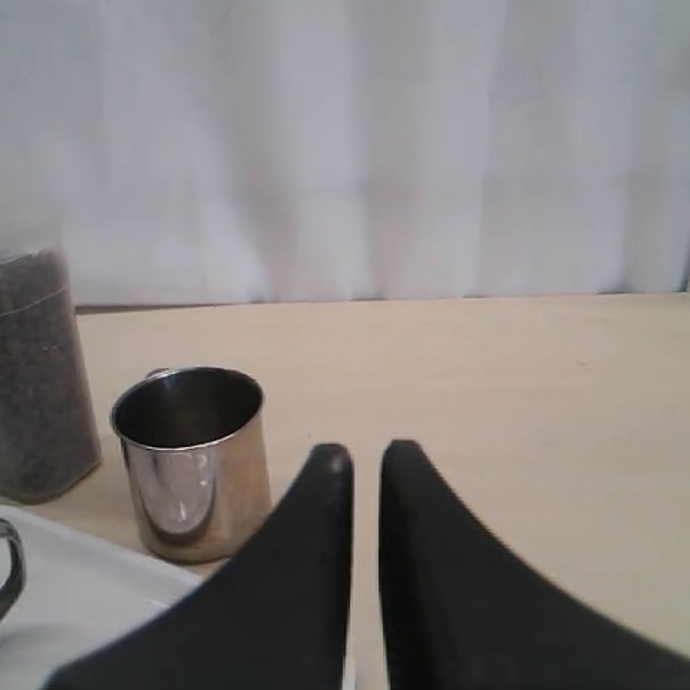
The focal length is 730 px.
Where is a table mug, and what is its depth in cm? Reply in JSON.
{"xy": [188, 425], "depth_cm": 44.8}
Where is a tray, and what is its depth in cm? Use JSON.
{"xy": [93, 589], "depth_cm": 39.4}
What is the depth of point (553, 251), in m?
0.709
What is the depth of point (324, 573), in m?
0.076
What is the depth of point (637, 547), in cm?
41.6
